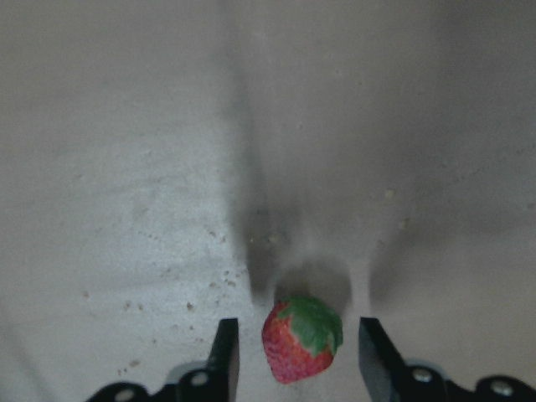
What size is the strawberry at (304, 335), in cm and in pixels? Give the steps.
True size ≈ 3.3 cm
Edge pixels: (264, 348), (341, 324)
Apparent size = √((341 - 264)² + (348 - 324)²) = 81 px
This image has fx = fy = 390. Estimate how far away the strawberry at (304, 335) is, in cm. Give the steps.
Depth = focal length · true size / apparent size = 390 · 3.3 / 81 = 15.9 cm
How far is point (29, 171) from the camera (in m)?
0.160
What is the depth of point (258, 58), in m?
0.144
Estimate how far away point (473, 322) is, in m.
0.169
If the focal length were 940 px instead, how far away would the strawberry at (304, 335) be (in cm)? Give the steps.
Depth = focal length · true size / apparent size = 940 · 3.3 / 81 = 38.3 cm
